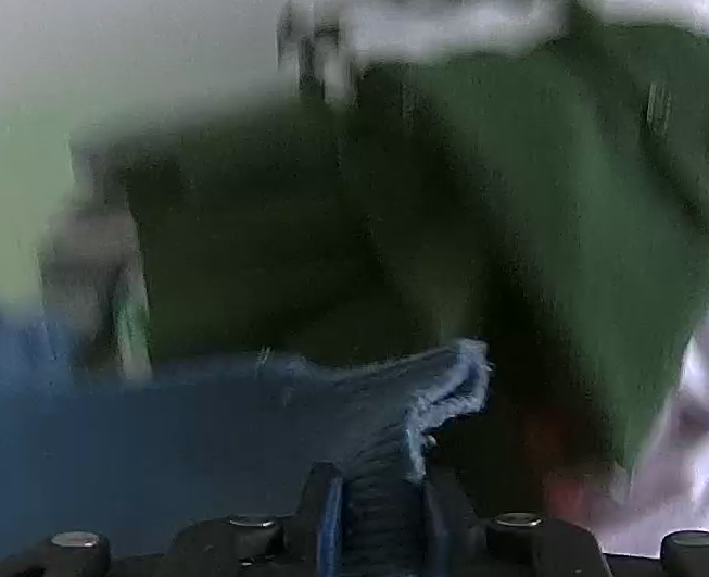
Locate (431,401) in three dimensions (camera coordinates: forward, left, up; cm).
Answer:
(14.4, -1.4, -2.0)

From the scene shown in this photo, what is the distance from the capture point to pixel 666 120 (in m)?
0.310

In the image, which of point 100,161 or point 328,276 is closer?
point 328,276

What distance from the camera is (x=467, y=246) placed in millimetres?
257

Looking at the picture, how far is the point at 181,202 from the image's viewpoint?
0.324 metres

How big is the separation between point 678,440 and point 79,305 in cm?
23.6

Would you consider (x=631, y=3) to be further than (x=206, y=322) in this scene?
Yes

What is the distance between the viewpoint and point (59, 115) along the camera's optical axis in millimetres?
512

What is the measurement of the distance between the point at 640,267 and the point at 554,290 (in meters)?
0.040

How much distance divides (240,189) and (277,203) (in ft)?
0.060

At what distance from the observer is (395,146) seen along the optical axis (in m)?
0.293

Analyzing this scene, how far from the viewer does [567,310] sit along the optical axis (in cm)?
23.1

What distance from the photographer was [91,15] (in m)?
0.477

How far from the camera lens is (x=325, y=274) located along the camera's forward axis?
28.6 cm

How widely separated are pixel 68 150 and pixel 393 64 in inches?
10.62

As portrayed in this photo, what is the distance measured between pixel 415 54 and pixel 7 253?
0.230 meters

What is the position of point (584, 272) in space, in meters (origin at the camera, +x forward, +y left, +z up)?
(0.244, -0.071, 0.005)

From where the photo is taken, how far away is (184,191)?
1.064 feet

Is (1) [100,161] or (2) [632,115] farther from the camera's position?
(1) [100,161]

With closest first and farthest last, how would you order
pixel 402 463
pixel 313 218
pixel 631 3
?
pixel 402 463
pixel 313 218
pixel 631 3

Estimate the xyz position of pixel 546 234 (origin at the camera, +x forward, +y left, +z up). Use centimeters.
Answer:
(25.1, -6.1, 1.7)

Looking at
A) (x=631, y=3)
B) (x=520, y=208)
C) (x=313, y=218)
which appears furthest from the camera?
(x=631, y=3)

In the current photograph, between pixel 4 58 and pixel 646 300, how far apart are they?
437 millimetres
